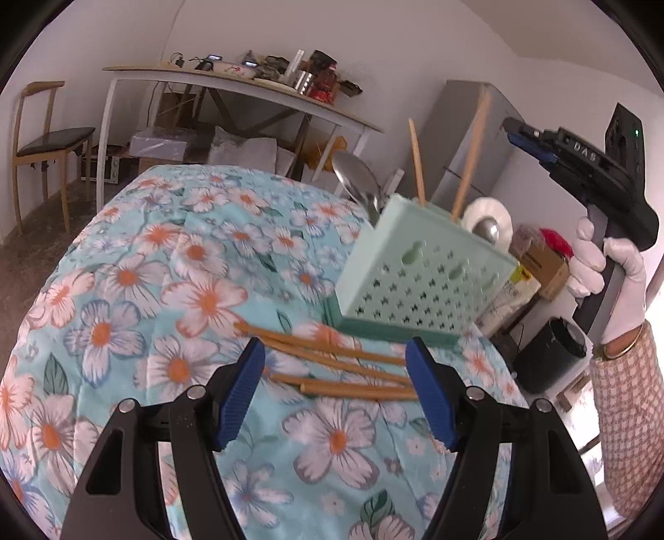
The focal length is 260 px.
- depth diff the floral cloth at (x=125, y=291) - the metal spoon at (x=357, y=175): -60 mm.
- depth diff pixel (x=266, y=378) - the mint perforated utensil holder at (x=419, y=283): -58 mm.
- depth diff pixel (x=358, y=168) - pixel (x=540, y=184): -1243 mm.
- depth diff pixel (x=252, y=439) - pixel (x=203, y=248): -95 mm.
